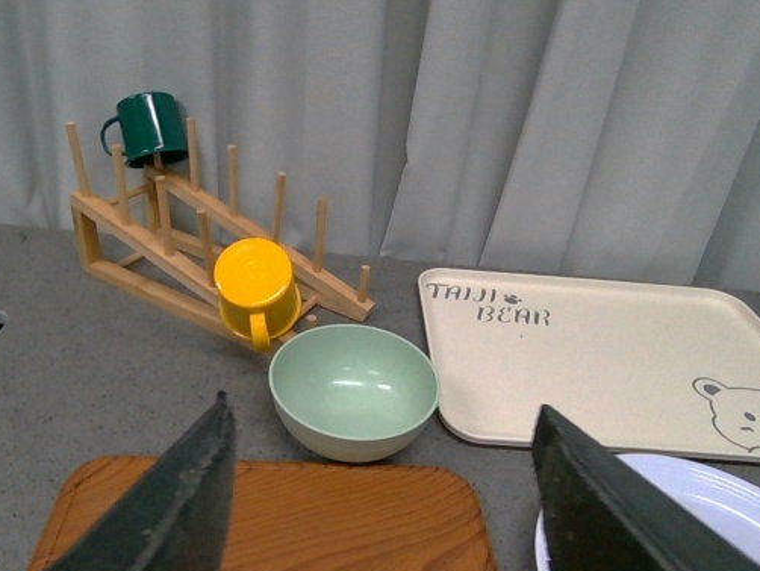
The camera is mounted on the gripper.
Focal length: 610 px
How far does the hand need to go straight ahead to be even with the wooden board near x=292, y=562 in m? No need to be exact. Tell me briefly.
About 0.18 metres, forward only.

is the gripper right of the wooden board near x=292, y=562
Return a boolean.
true

